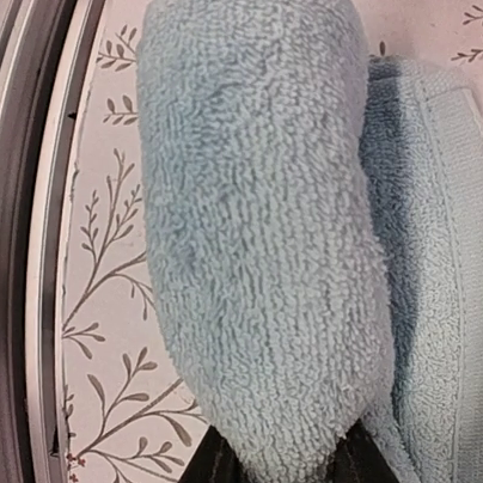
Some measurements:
the blue towel at pixel (277, 293) distance from fingertips:
4.6 cm
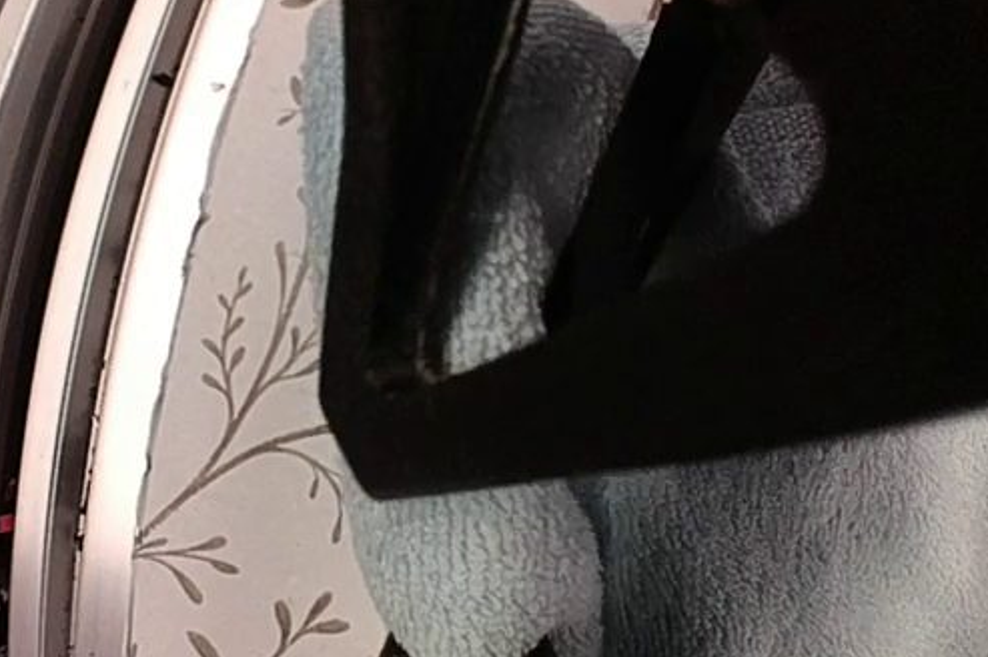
the pale blue terry towel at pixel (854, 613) distance from fingertips:
6.8 cm
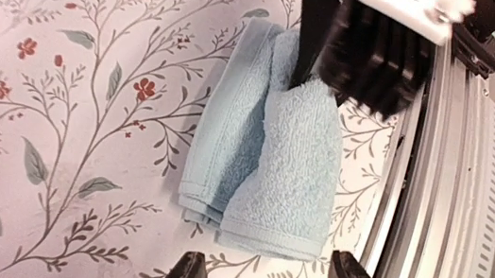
the blue towel at pixel (268, 201) distance from fingertips:
5.5 cm
